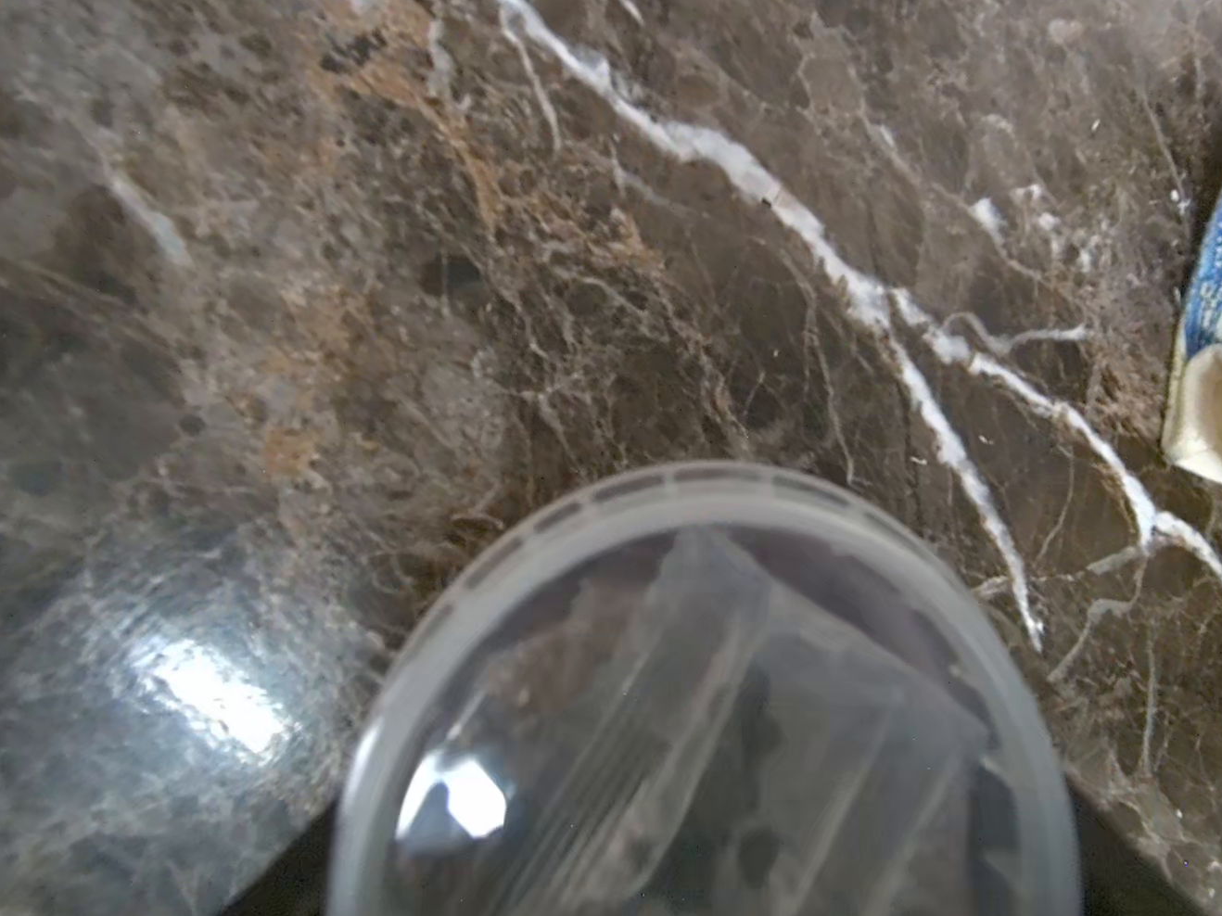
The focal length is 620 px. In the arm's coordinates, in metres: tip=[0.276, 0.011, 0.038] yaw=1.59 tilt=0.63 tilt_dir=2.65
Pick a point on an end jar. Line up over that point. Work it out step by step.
End jar: pixel (703, 718)
Spot straight below the gripper: (653, 659)
Gap right in the picture: about -0.013 m, ignoring height (the point only appears right of the landing spot because of the viewpoint)
Gap up in the picture: about 0.016 m, ignoring height (the point only appears below the landing spot because of the viewpoint)
Picture right, in the arm's axes = (cos(yaw), sin(yaw)) = (cos(1.59), sin(1.59)) = (-0.019, 1.000)
Picture up, in the arm's axes = (-sin(yaw), cos(yaw)) = (-1.000, -0.019)
Move = gap right * picture right + gap up * picture up = -0.013 * (-0.019, 1.000) + 0.016 * (-1.000, -0.019) = (-0.016, -0.013) m
New position = tip + move = (0.276, 0.011) + (-0.016, -0.013) = (0.260, -0.002) m
Distance to move = sqrt((-0.016)^2 + (-0.013)^2) = 0.021 m
Lined up before moving (within 0.02 m)? 0.021 >= 0.02, so no
